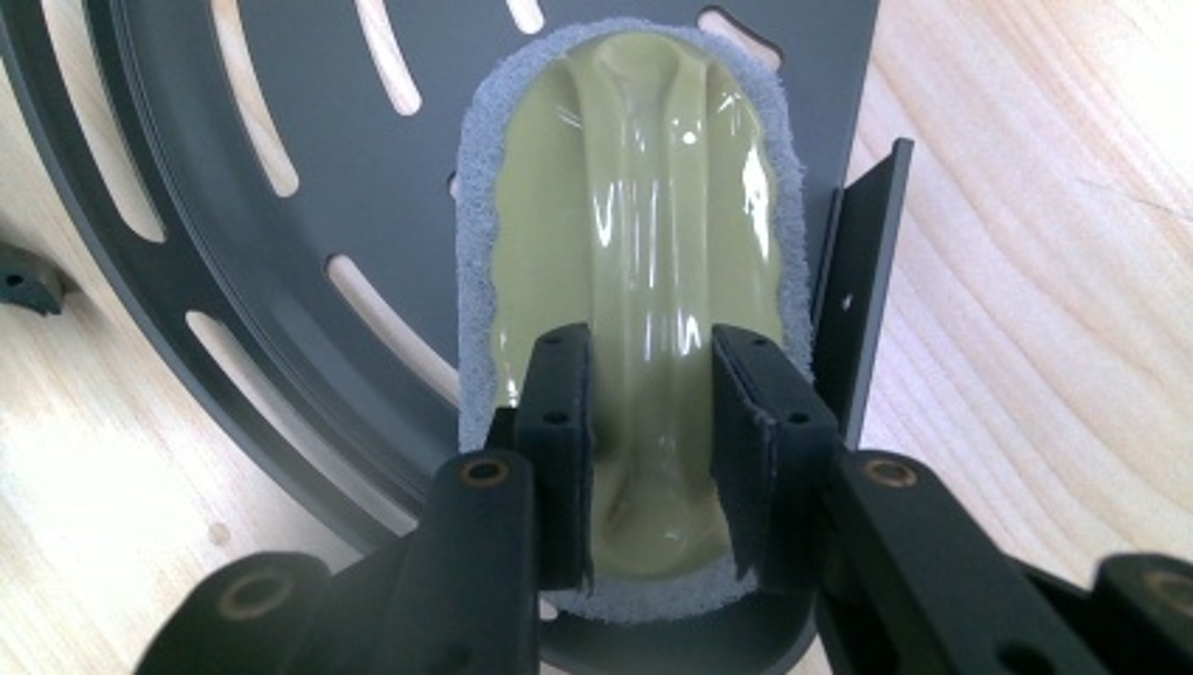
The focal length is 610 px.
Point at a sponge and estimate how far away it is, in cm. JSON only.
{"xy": [665, 569], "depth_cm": 10.0}
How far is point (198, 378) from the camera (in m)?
0.129
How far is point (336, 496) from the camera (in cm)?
14.1
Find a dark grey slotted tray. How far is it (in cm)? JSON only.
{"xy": [237, 262], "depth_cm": 16.6}
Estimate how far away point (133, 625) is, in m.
0.167
